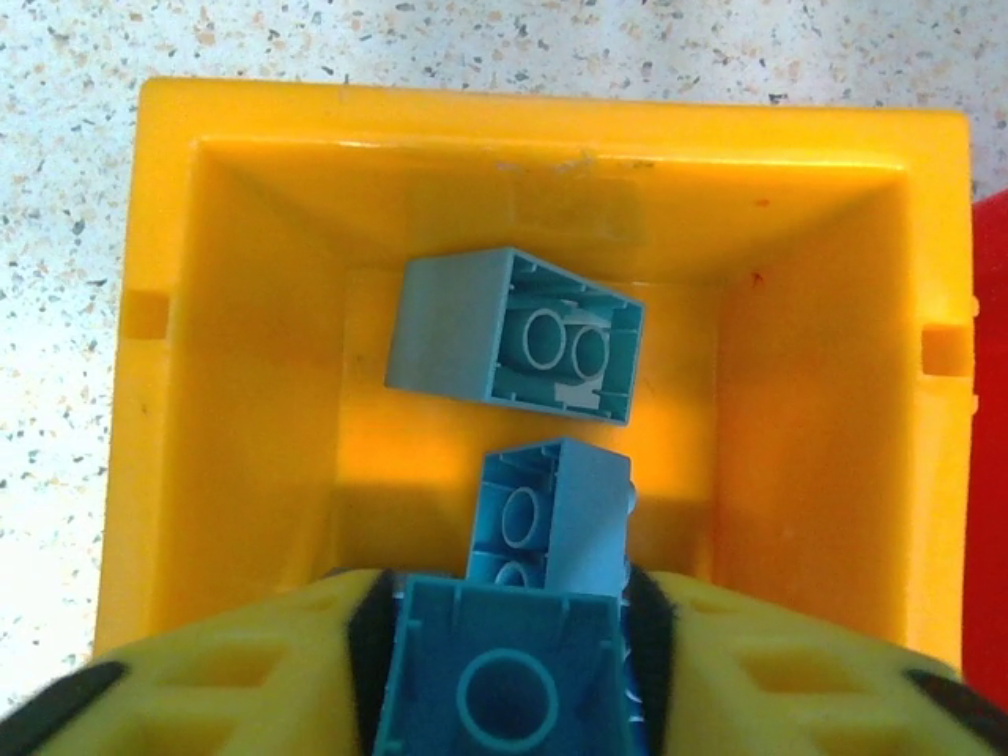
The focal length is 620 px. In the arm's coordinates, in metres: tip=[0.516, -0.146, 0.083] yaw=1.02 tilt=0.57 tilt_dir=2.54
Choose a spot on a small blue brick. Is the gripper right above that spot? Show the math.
Small blue brick: at (501, 670)
Where the gripper would land: (512, 602)
Gap right in the picture ~ -0.002 m
Gap up in the picture ~ -0.007 m
Picture right, in the arm's axes = (cos(yaw), sin(yaw)) = (cos(1.02), sin(1.02)) = (0.523, 0.852)
Picture up, in the arm's axes = (-sin(yaw), cos(yaw)) = (-0.852, 0.523)
Move = gap right * picture right + gap up * picture up = -0.002 * (0.523, 0.852) + (-0.007) * (-0.852, 0.523) = (0.005, -0.005) m
Target = tip + move = (0.516, -0.146) + (0.005, -0.005) = (0.521, -0.151) m
Length of the move = sqrt(0.005**2 + (-0.005)**2) = 0.007 m
Lined up (within 0.02 m)? 0.007 < 0.02, so yes
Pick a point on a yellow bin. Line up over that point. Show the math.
Yellow bin: at (789, 243)
Where the gripper would land: (512, 602)
Gap right in the picture ~ 0.053 m
Gap up in the picture ~ 0.061 m
Picture right, in the arm's axes = (cos(yaw), sin(yaw)) = (cos(1.02), sin(1.02)) = (0.523, 0.852)
Picture up, in the arm's axes = (-sin(yaw), cos(yaw)) = (-0.852, 0.523)
Move = gap right * picture right + gap up * picture up = 0.053 * (0.523, 0.852) + 0.061 * (-0.852, 0.523) = (-0.024, 0.077) m
Target = tip + move = (0.516, -0.146) + (-0.024, 0.077) = (0.492, -0.069) m
Length of the move = sqrt((-0.024)**2 + 0.077**2) = 0.081 m
Lined up to begin with (within 0.02 m)? 0.081 >= 0.02, so no
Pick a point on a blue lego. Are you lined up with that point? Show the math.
Blue lego: at (498, 326)
Where the gripper would land: (512, 602)
Gap right in the picture ~ -0.002 m
Gap up in the picture ~ 0.047 m
Picture right, in the arm's axes = (cos(yaw), sin(yaw)) = (cos(1.02), sin(1.02)) = (0.523, 0.852)
Picture up, in the arm's axes = (-sin(yaw), cos(yaw)) = (-0.852, 0.523)
Move = gap right * picture right + gap up * picture up = -0.002 * (0.523, 0.852) + 0.047 * (-0.852, 0.523) = (-0.041, 0.023) m
Target = tip + move = (0.516, -0.146) + (-0.041, 0.023) = (0.475, -0.123) m
Length of the move = sqrt((-0.041)**2 + 0.023**2) = 0.047 m
Lined up (within 0.02 m)? 0.047 >= 0.02, so no
